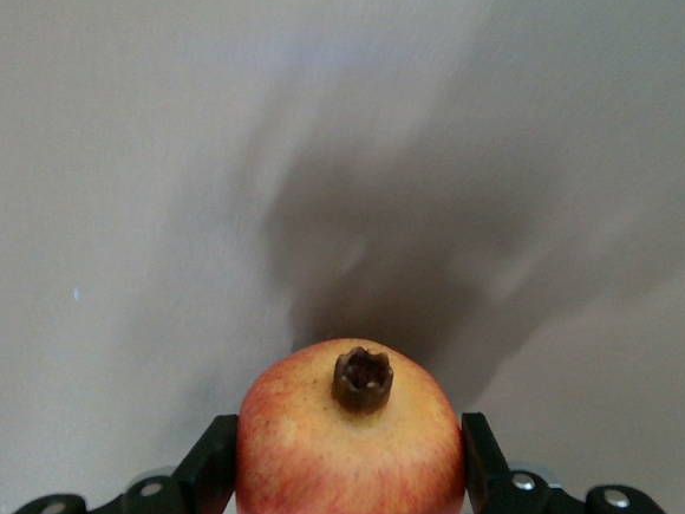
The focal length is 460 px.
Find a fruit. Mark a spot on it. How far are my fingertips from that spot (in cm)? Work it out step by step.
Where the fingertips would meet: pixel (350, 428), depth ≈ 16.4 cm
Fruit: pixel (350, 457), depth ≈ 11.9 cm
Forward = object depth - fingertip depth = 11.9 - 16.4 = -4.5 cm
Right of the fingertips ≈ 0.3 cm
Down from the fingertips ≈ -0.8 cm
Total distance = √(forward² + right² + down²) = √((-4.5)² + 0.3² + (-0.8)²) = 4.6 cm
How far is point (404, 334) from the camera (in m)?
0.171
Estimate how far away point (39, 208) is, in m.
0.160
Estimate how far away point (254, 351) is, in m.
0.179
